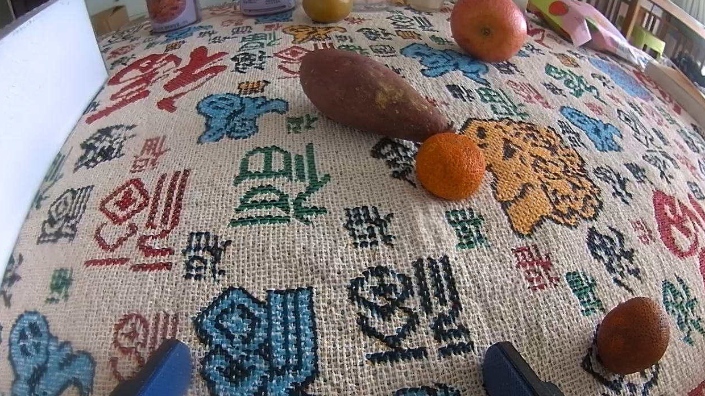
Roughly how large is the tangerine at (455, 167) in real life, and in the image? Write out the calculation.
Physical size ≈ 3.1 cm
Edges: (418, 149), (481, 181)
Size in pixels = sqrt((481 - 418)^2 + (181 - 149)^2) = 71 px
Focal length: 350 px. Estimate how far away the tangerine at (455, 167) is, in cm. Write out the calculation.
Distance from the camera = focal length * physical size / size in pixels = 350 * 3.1 / 71 = 15.3 cm
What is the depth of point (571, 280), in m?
0.130
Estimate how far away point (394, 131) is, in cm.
17.0
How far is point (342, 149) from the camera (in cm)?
17.9
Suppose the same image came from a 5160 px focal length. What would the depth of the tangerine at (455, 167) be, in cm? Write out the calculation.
Distance from the camera = focal length * physical size / size in pixels = 5160 * 3.1 / 71 = 225.3 cm
